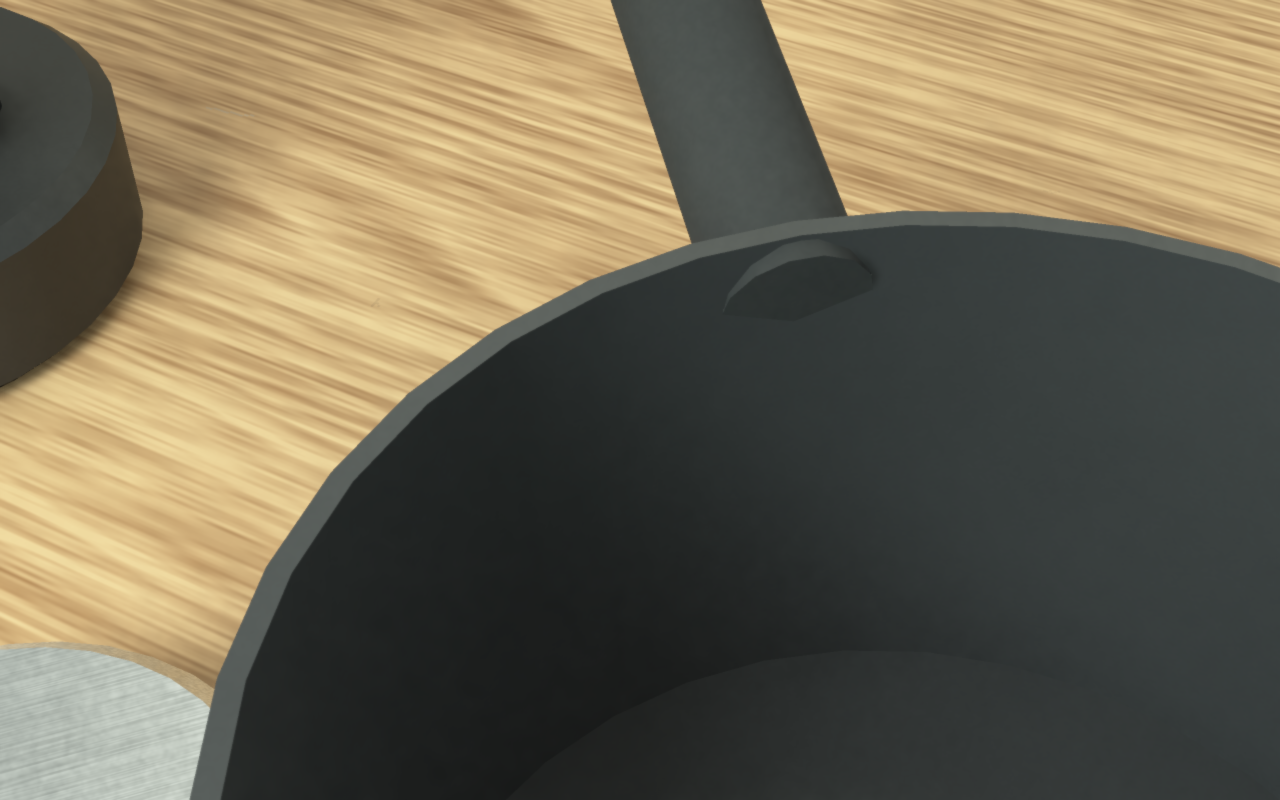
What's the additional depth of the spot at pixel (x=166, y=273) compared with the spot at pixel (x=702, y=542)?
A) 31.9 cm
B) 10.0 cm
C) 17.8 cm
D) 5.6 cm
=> B
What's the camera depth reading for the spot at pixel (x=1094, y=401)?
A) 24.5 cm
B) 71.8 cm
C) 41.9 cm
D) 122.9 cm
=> A
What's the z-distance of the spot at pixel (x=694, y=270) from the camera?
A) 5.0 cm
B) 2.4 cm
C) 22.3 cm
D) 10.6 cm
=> C
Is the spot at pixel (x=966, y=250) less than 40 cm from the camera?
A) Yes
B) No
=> A
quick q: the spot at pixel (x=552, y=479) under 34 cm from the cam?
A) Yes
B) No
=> A
